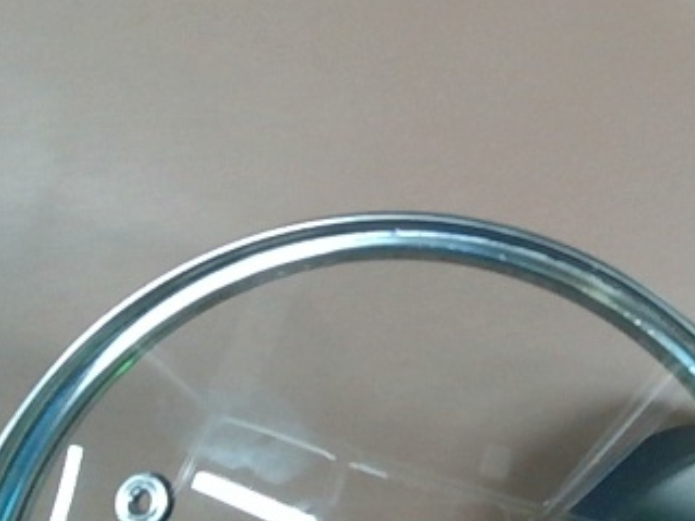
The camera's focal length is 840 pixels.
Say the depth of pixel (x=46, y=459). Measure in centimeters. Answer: Pixel (x=46, y=459) sits about 18.1 cm away.
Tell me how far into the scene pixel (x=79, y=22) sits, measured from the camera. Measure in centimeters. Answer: 43.7 cm.
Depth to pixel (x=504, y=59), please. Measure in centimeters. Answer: 42.6 cm, roughly.
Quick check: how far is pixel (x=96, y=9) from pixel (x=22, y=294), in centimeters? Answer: Roughly 14.4 cm.
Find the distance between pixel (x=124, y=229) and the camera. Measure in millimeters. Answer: 425 mm from the camera.
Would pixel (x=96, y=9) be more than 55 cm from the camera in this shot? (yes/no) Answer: No.
